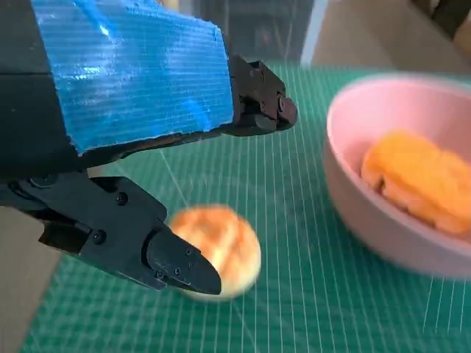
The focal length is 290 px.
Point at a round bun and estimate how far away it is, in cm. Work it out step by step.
Pixel: (220, 248)
Edges: (209, 205), (226, 298)
Size in pixels = √((226 - 209)² + (298 - 205)²) = 95 px
Real size ≈ 7.0 cm
Depth = focal length · real size / size in pixels = 290 · 7.0 / 95 = 21.4 cm
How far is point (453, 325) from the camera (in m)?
0.22
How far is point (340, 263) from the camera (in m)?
0.25
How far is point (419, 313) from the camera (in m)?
0.23
